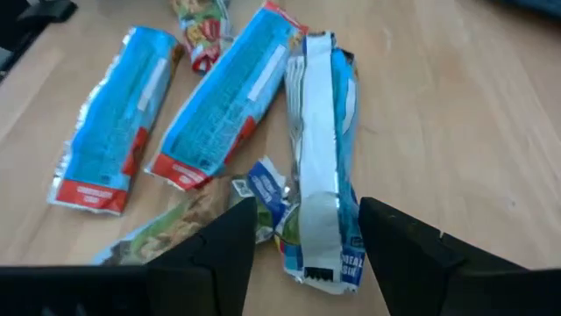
TCP correction for the wrapper seen at (100, 161): Left 0.11 m / up 0.00 m.
remaining stroke from the fingertips to the wrapper seen at (100, 161): 0.04 m.
